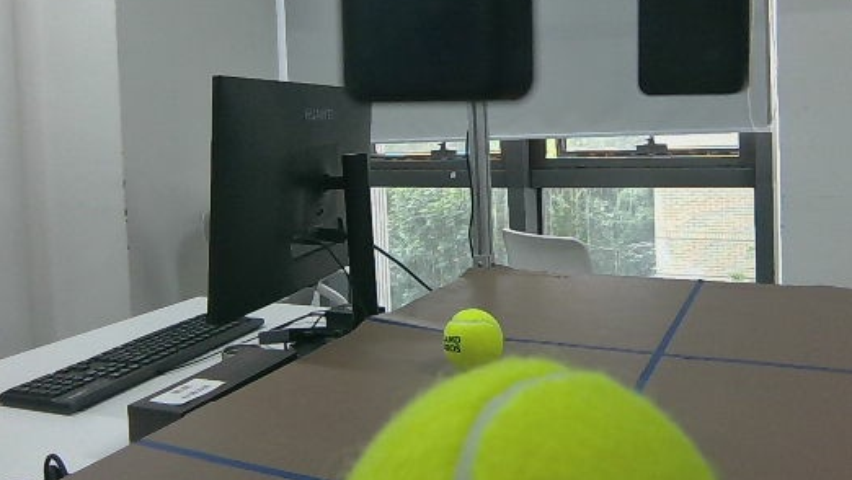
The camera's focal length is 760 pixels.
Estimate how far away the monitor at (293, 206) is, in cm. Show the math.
True span ≈ 31.2 cm
Opposite edges: (293, 292), (295, 83)
Apparent span = √((295 − 293)² + (292 − 83)²) = 209 px
Distance = focal length × true span ÷ apparent span = 760 × 31.2 ÷ 209 = 113.5 cm
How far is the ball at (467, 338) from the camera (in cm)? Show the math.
True span ≈ 6.4 cm
Opposite edges: (444, 338), (501, 338)
Apparent span = 501 − 444 = 57 px
Distance = focal length × true span ÷ apparent span = 760 × 6.4 ÷ 57 = 85.3 cm
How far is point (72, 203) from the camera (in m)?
2.267
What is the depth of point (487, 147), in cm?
140.3
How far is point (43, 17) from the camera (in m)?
2.269
